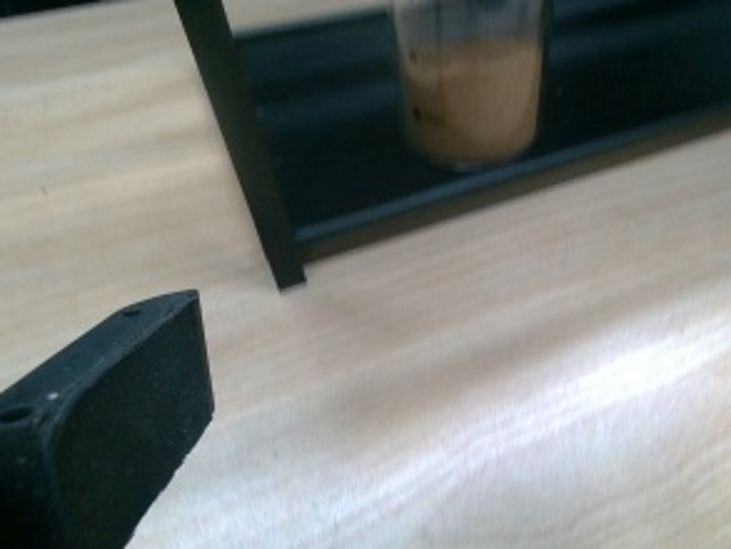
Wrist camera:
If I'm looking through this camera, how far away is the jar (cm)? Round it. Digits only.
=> 23
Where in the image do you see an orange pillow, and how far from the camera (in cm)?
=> Not in view.
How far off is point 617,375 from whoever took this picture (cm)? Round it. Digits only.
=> 17
